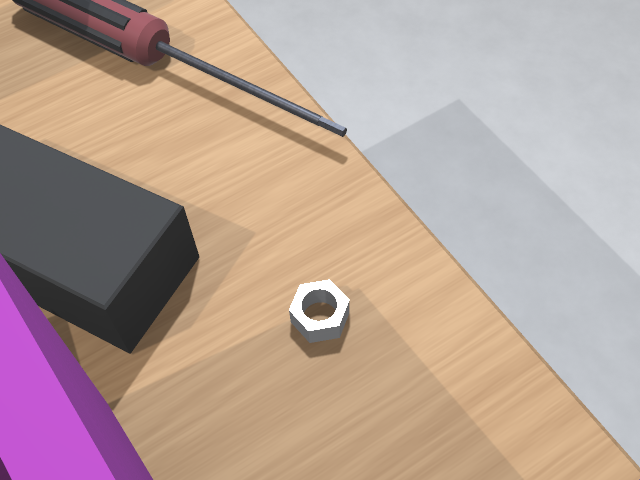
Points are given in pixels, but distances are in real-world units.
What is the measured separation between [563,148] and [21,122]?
1.094 m

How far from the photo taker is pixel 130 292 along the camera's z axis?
229mm

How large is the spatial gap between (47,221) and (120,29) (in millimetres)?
95

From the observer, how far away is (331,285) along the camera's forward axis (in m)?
0.245

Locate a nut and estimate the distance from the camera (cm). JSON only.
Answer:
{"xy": [318, 295], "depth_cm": 24.8}

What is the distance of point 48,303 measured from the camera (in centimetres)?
24.5

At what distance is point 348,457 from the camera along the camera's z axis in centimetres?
22.5

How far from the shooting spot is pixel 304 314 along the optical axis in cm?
24.0

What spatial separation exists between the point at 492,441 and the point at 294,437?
0.056 meters

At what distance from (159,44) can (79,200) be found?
87 mm

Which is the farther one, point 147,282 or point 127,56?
point 127,56

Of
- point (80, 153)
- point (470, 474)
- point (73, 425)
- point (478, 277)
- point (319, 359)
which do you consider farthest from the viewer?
point (478, 277)

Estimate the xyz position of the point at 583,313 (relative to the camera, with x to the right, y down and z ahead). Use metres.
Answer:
(0.364, 0.102, 1.112)

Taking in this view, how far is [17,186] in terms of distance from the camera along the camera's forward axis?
0.797ft

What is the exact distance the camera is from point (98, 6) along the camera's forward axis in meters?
0.300

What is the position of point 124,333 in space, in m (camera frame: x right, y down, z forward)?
(-0.057, 0.027, 0.235)

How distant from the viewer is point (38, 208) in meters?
0.238

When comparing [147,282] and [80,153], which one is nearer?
[147,282]
